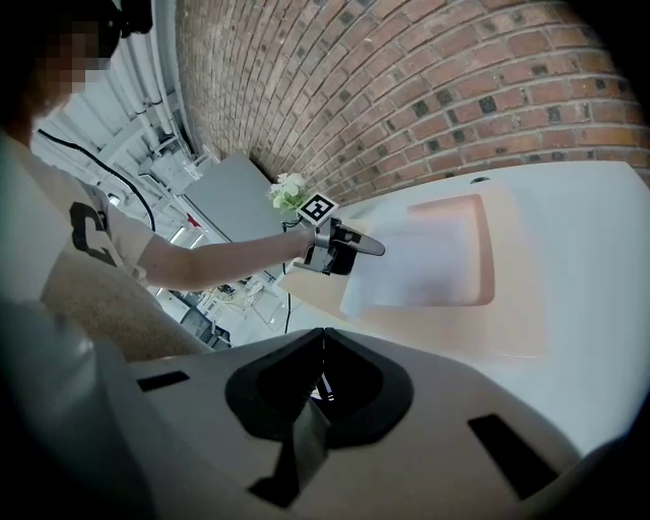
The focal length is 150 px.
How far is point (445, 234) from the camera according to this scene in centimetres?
27.4

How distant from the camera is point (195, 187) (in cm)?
75.8

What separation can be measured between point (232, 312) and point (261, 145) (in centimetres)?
332.8

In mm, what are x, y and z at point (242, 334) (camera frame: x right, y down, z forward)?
(-1443, 1361, 2308)

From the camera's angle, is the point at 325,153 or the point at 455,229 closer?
the point at 455,229

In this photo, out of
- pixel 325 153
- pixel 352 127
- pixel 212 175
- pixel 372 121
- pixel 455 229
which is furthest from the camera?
pixel 212 175

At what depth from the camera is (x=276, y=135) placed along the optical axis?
70.1 cm

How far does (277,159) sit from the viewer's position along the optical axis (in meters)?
0.875

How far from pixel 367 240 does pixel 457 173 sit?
0.417 meters

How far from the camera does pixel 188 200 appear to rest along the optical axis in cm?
74.3

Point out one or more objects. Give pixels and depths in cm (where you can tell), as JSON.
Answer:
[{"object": "folder", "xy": [498, 305]}, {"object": "paper", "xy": [421, 266], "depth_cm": 26.4}]

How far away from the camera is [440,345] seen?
5.03 inches

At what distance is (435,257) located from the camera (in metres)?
0.258

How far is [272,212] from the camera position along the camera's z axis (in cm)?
105.7

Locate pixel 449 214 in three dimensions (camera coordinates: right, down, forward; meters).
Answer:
(0.285, -0.096, 0.290)

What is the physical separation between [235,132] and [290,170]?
589 millimetres

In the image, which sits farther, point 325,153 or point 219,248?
point 325,153

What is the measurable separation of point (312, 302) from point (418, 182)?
551 mm
